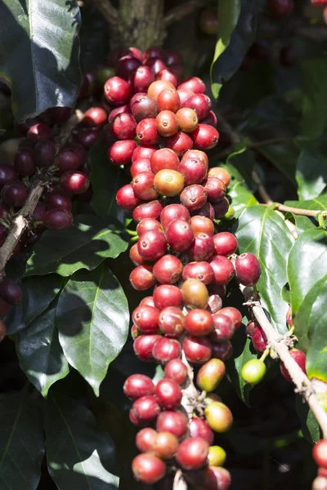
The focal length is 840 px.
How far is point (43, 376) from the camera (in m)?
0.40
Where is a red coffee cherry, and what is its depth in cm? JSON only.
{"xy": [248, 269], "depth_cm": 37.9}
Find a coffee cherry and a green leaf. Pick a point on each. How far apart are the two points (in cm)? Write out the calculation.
Coffee cherry: at (148, 468), depth ≈ 32.1 cm
Green leaf: at (91, 322), depth ≈ 40.5 cm
Difference in the image plane ≈ 5.6 cm
Depth difference = 40.5 - 32.1 = 8.4 cm
Distance = √(difference in the image plane² + depth difference²) = √(5.6² + 8.4²) = 10.1 cm
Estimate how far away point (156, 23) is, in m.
0.53
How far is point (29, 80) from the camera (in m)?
0.42
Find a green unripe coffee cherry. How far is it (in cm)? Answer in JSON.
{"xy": [210, 375], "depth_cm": 35.0}
